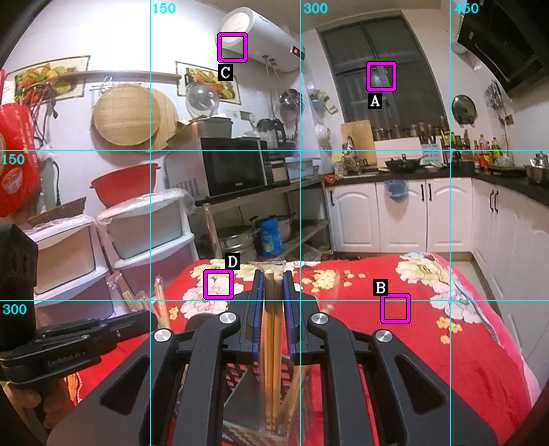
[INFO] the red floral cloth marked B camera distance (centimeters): 31.7
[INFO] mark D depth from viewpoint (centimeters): 52.7
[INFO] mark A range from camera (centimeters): 164.3
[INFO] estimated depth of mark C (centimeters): 118.0
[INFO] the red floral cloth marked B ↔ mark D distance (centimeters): 42.3
